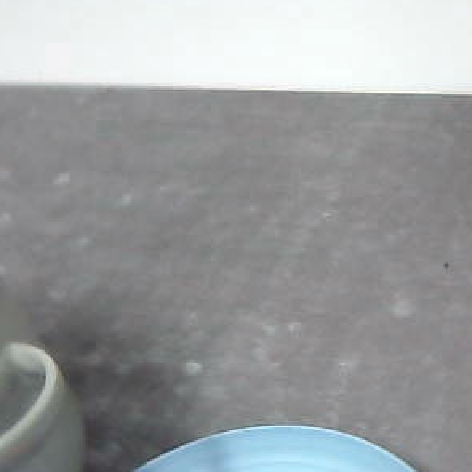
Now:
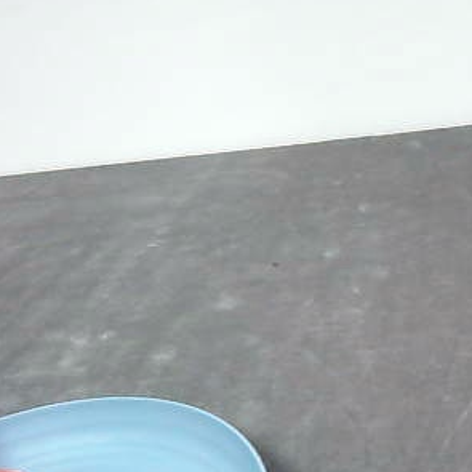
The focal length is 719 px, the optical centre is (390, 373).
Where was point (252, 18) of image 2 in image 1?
out of view
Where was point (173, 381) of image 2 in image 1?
[359, 397]
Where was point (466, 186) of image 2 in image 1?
out of view
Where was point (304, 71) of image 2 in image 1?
out of view
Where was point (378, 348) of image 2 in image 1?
out of view
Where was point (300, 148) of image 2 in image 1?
[464, 99]
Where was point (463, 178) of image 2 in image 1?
out of view
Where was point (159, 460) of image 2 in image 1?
out of view
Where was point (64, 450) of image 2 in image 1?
[276, 465]
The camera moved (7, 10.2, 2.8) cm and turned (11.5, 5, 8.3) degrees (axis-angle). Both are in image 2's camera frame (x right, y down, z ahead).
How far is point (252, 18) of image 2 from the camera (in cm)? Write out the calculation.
Match in image 1: out of view, so can't triangulate
Depth by eye ≈ 67.9 cm
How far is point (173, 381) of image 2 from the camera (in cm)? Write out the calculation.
Match in image 1: (359, 397)
Lens distortion: small
With the camera's turn undone = (359, 397) rotated by (-11.5, -5, -8.3) degrees = (309, 554)
Shift in y = 554 − 381 = 173 px
Pixels from centre = 554 − 373 = 181 px
Depth = (focal length × move down − pixels from centre × move ahead) ÷ shift = (719 × 10.2 − 181 × 2.8) ÷ 173 = (7333.8 − 506.8) ÷ 173 = 6827 ÷ 173 = 39.5 cm
